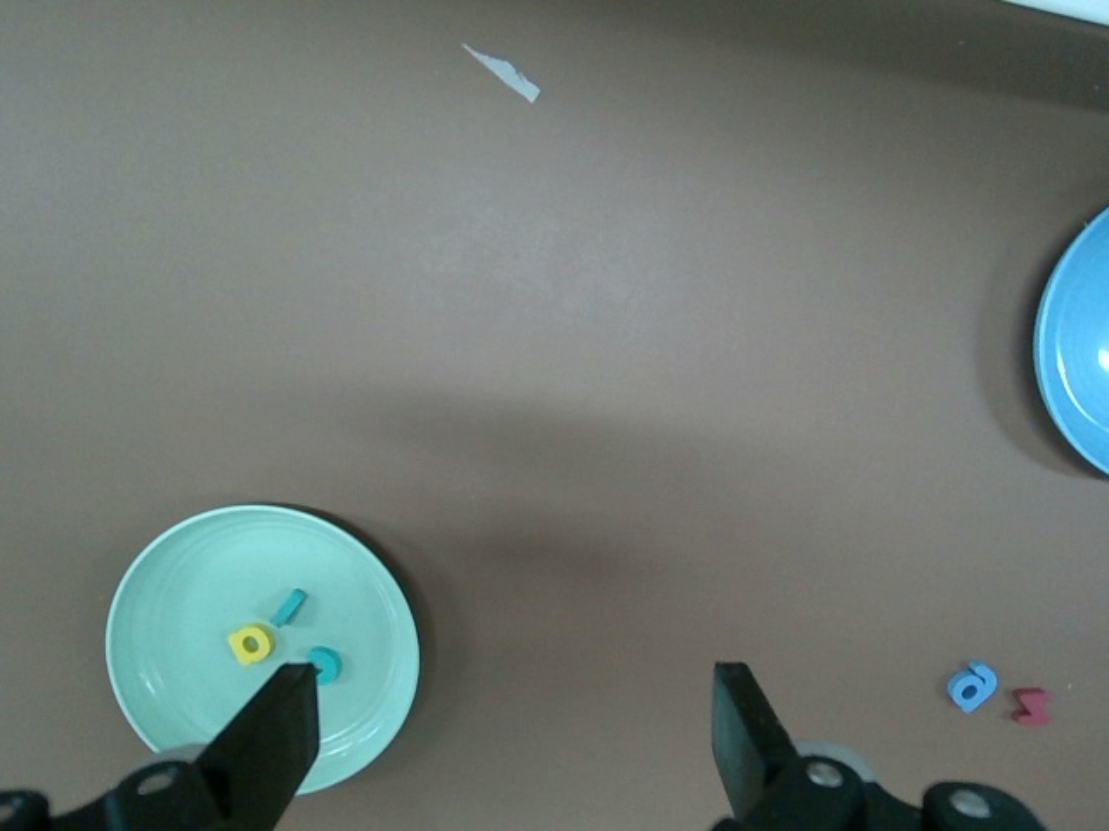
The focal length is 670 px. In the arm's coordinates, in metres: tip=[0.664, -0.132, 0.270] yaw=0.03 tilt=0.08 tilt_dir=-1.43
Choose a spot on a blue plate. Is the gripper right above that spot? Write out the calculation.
Blue plate: at (1071, 321)
Spot straight below the gripper: (540, 449)
Gap right in the image ≈ 0.338 m
Gap up in the image ≈ 0.076 m
Image right, in the arm's axes = (cos(yaw), sin(yaw)) = (cos(0.03), sin(0.03)) = (1.000, 0.030)
Image up, in the arm's axes = (-sin(yaw), cos(yaw)) = (-0.030, 1.000)
Move = gap right * image right + gap up * image up = 0.338 * (1.000, 0.030) + 0.076 * (-0.030, 1.000) = (0.336, 0.086) m
Target = tip + move = (0.664, -0.132) + (0.336, 0.086) = (1.000, -0.046) m
Length of the move = sqrt(0.336^2 + 0.086^2) = 0.347 m
Lined up (within 0.02 m)? 0.347 >= 0.02, so no
